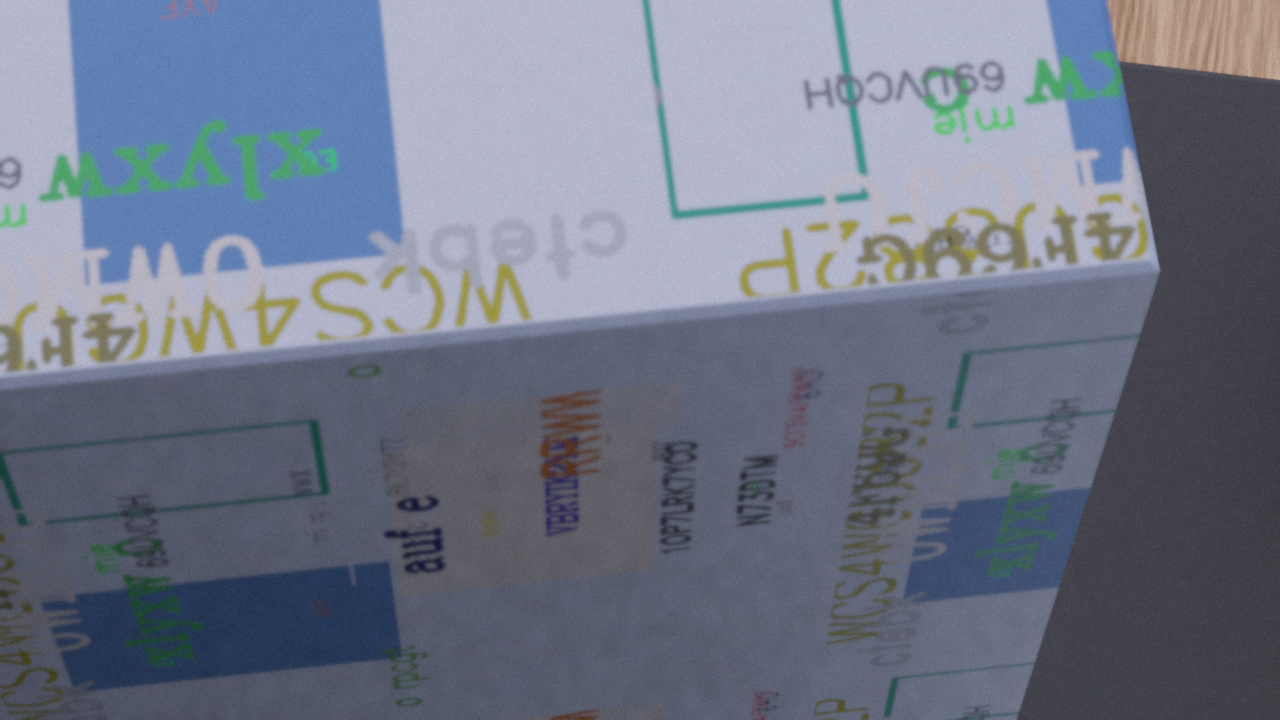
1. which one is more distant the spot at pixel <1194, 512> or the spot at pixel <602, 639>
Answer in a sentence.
The spot at pixel <1194, 512> sits farther back.
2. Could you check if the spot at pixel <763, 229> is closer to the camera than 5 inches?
No
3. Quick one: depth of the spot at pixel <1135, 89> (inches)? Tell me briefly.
Estimated at 22.2 inches.
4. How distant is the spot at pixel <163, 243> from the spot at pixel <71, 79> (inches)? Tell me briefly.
Roughly 0.7 inches.
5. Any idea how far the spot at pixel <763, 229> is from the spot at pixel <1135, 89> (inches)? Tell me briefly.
Roughly 10.5 inches in a straight line.
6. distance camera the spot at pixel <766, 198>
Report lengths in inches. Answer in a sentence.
It's about 12.0 inches away.
